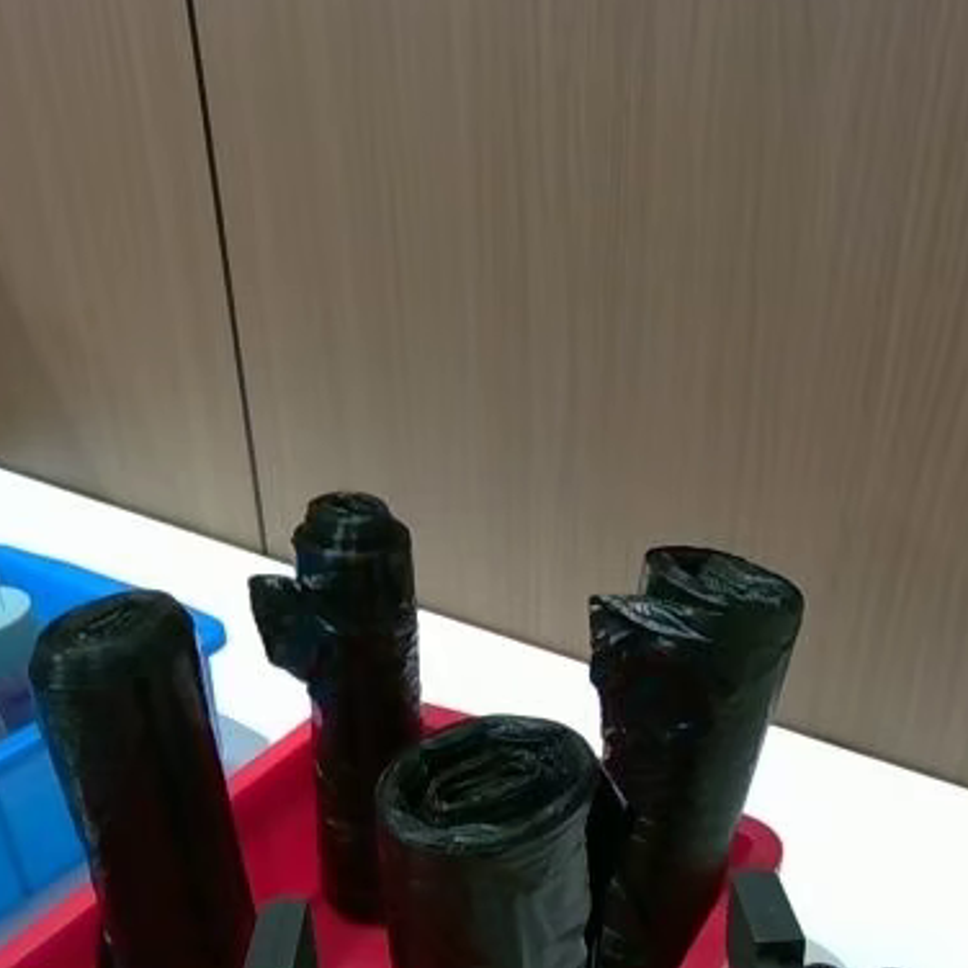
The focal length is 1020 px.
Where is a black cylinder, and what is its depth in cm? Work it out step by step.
Position in the image: (487, 807)
Edges: (390, 930), (588, 919)
Size in the image = sqrt((588 - 390)^2 + (930 - 919)^2) = 198 px
Real size: about 4.1 cm
Distance from the camera = focal length * real size / size in the image = 1020 * 4.1 / 198 = 21.1 cm
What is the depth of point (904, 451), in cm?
41.8
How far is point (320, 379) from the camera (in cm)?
59.6
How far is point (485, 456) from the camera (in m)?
0.548
